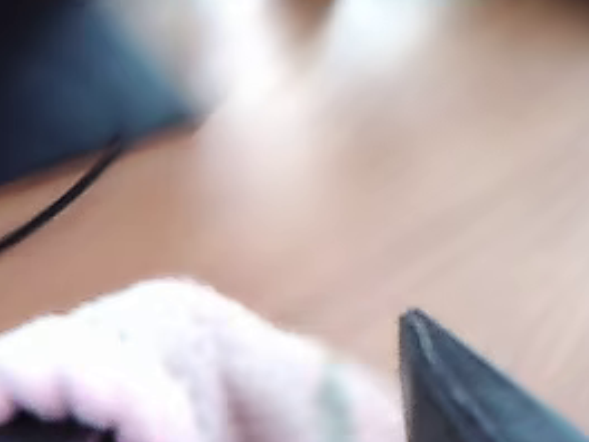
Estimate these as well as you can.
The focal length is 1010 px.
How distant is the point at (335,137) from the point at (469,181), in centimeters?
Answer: 6.8
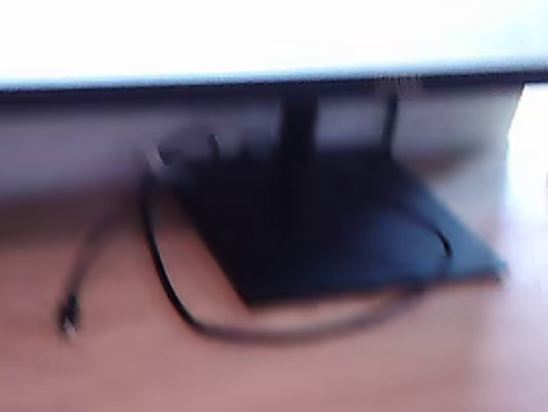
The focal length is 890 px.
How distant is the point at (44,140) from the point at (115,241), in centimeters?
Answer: 8.7
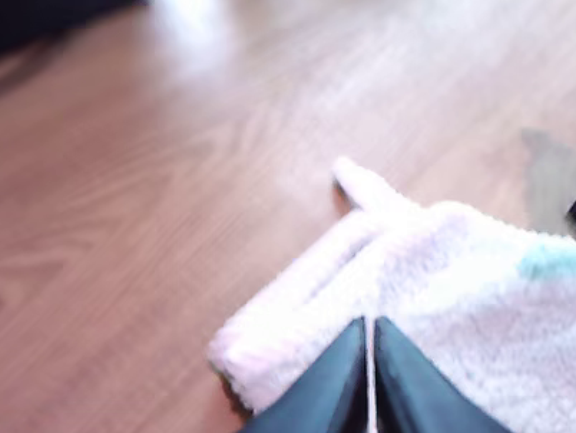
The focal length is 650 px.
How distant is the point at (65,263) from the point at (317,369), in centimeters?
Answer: 24.0
